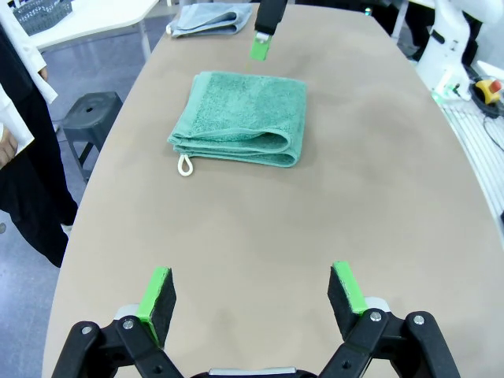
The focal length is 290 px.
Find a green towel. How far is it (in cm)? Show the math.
Position in the image: (239, 118)
Endpoints: (183, 111), (305, 125)
Apparent size = √((305 - 183)² + (125 - 111)²) = 123 px
True size ≈ 17.4 cm
Depth = focal length × true size / apparent size = 290 × 17.4 / 123 = 41.0 cm
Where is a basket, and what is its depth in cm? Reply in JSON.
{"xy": [43, 12], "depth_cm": 74.2}
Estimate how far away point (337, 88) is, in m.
0.473
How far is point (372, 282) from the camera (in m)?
0.279
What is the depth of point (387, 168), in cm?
37.0
